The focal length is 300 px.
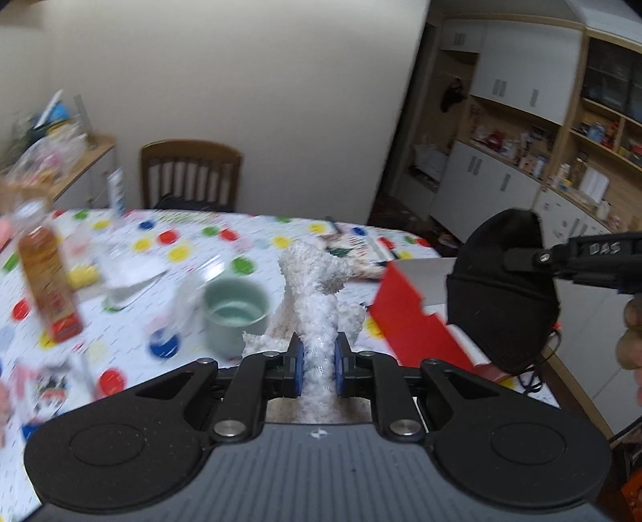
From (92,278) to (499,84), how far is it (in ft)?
9.091

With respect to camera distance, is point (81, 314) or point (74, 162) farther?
point (74, 162)

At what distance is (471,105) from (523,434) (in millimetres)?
2943

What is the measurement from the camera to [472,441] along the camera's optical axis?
0.164 ft

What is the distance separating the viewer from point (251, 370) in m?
0.090

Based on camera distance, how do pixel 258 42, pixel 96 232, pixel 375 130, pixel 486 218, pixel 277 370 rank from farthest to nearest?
pixel 486 218 > pixel 375 130 > pixel 258 42 > pixel 96 232 > pixel 277 370

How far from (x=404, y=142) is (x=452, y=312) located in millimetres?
3211

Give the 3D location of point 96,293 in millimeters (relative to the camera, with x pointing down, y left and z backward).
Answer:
(40, 348, -375)

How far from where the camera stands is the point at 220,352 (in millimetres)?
350

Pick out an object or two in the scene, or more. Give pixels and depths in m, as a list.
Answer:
- mint green mug [234, 311]: 0.390 m
- polka-dot tablecloth [132, 241]: 0.504 m

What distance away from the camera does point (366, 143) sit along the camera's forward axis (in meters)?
1.356

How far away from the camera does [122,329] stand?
343mm

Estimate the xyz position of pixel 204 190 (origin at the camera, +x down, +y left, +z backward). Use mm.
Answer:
(-330, 489, -1199)

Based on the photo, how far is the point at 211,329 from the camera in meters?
0.326

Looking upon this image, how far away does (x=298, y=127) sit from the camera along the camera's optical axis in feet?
3.991

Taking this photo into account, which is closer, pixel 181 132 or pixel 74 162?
pixel 74 162

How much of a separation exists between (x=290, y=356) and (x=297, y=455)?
0.192ft

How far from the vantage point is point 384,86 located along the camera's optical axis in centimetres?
120.0
